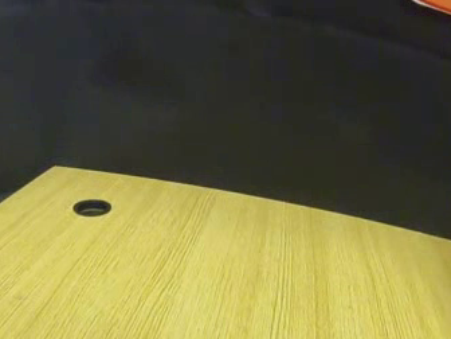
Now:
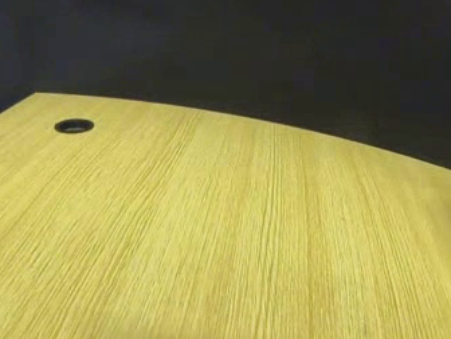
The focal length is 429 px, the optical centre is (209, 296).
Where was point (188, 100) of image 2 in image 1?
[201, 168]
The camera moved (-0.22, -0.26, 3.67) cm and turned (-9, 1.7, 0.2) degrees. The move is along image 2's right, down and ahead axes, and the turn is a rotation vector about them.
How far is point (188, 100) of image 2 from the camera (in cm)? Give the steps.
In image 1: (201, 168)
Lens distortion: too large to triangulate
Estimated depth ≈ 55.4 cm
